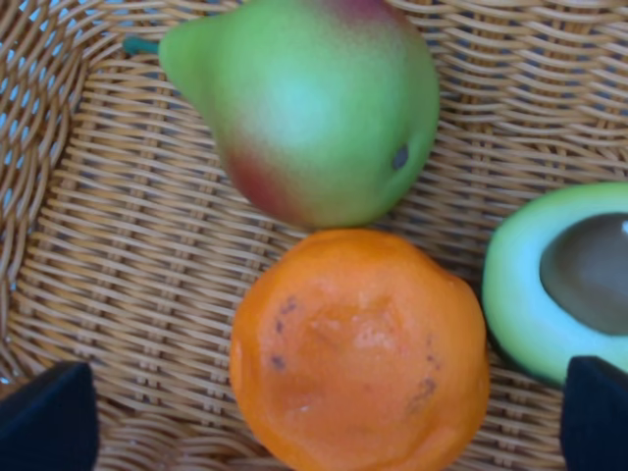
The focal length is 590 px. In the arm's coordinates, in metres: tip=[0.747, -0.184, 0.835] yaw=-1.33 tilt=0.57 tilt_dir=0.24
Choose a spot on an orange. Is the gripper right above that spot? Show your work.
Orange: pixel (360, 347)
Spot straight below the gripper: (331, 383)
Offset right in the image ≈ 0.007 m
Offset up in the image ≈ 0.009 m
Image right, in the arm's axes = (cos(yaw), sin(yaw)) = (cos(-1.33), sin(-1.33)) = (0.238, -0.971)
Image up, in the arm's axes = (-sin(yaw), cos(yaw)) = (0.971, 0.238)
Move = offset right * image right + offset up * image up = 0.007 * (0.238, -0.971) + 0.009 * (0.971, 0.238) = (0.010, -0.005) m
Goal = tip + move = (0.747, -0.184) + (0.010, -0.005) = (0.757, -0.189) m
Length of the move = sqrt(0.010^2 + (-0.005)^2) = 0.011 m
Lined up (within 0.02 m)? 0.011 < 0.02, so yes
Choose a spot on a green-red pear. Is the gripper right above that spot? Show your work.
Green-red pear: pixel (309, 109)
Spot straight below the gripper: (331, 383)
Offset right in the image ≈ -0.004 m
Offset up in the image ≈ 0.066 m
Image right, in the arm's axes = (cos(yaw), sin(yaw)) = (cos(-1.33), sin(-1.33)) = (0.238, -0.971)
Image up, in the arm's axes = (-sin(yaw), cos(yaw)) = (0.971, 0.238)
Move = offset right * image right + offset up * image up = -0.004 * (0.238, -0.971) + 0.066 * (0.971, 0.238) = (0.063, 0.020) m
Goal = tip + move = (0.747, -0.184) + (0.063, 0.020) = (0.810, -0.164) m
Length of the move = sqrt(0.063^2 + 0.020^2) = 0.066 m
Lined up (within 0.02 m)? 0.066 >= 0.02, so no
